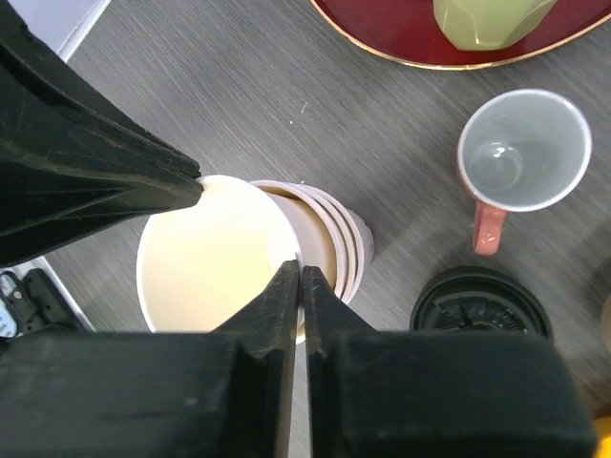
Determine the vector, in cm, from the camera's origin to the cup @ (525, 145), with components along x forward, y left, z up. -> (26.9, -15.9, 6.0)
